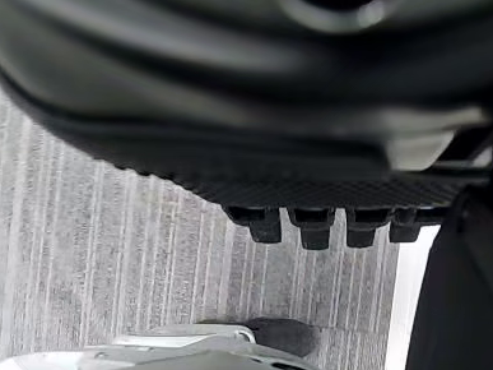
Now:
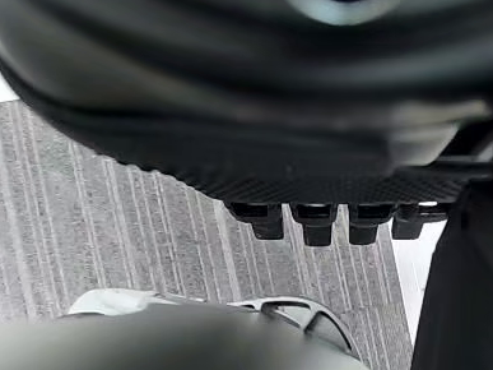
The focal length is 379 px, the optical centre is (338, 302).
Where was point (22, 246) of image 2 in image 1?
[25, 159]
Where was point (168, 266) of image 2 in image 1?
[166, 225]
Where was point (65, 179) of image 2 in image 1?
hidden
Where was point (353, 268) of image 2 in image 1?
[350, 287]
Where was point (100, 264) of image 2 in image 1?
[97, 202]
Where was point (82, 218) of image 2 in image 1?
hidden
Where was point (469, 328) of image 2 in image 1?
on the gripper
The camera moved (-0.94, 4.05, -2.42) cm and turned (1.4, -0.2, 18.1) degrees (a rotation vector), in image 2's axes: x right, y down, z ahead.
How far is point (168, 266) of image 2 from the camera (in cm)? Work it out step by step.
Same point in image 1: (166, 225)
Lens distortion: small
Corrected for the turn = (166, 225) rotated by (-1.4, 0.2, -18.1) degrees = (154, 291)
Parallax in y = 291 - 266 = 25 px
Pixels from centre = 291 - 302 = -11 px
Depth = (focal length · move down - pixels from centre · move ahead) / parallax = (379 · 4.05 - (-11) · (-2.42)) / 25 = (1534.95 - 26.62) / 25 = 1508.33 / 25 = 60.3 cm
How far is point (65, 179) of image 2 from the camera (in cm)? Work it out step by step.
Same point in image 1: hidden, so can't triangulate
Estimated depth ≈ 57.9 cm
